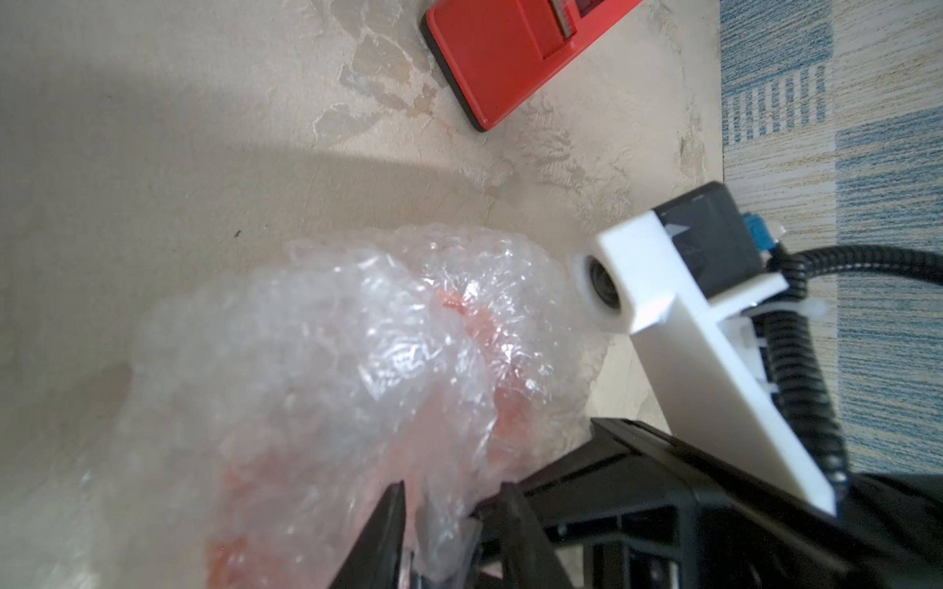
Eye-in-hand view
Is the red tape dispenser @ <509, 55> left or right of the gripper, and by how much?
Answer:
Something like 25 millimeters right.
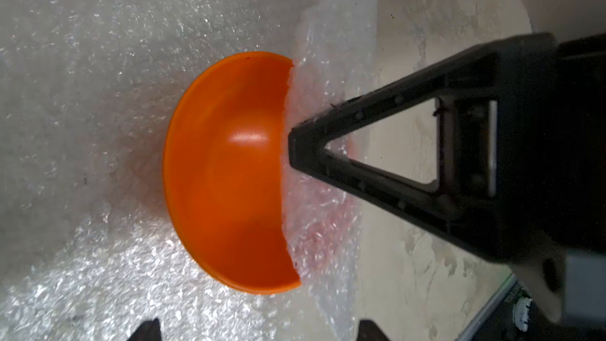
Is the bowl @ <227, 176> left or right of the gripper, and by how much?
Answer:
Something like 21 millimeters left.
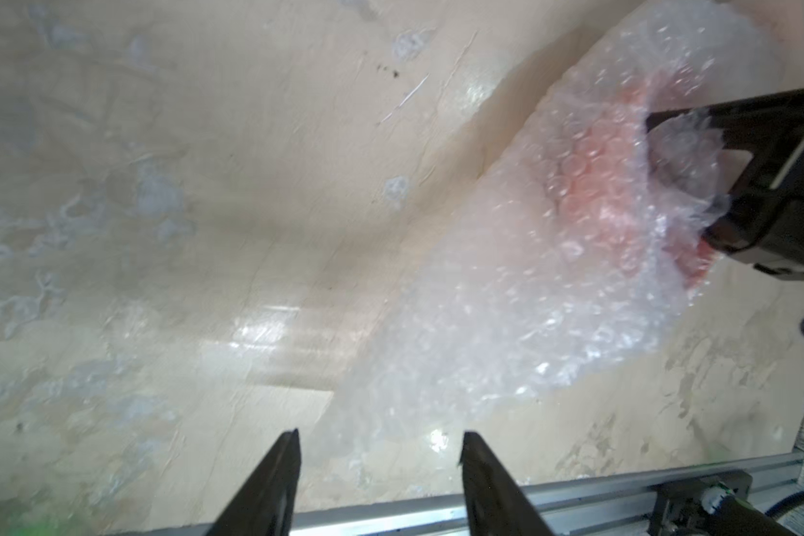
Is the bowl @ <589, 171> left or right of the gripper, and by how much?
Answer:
Something like 95 millimeters right.
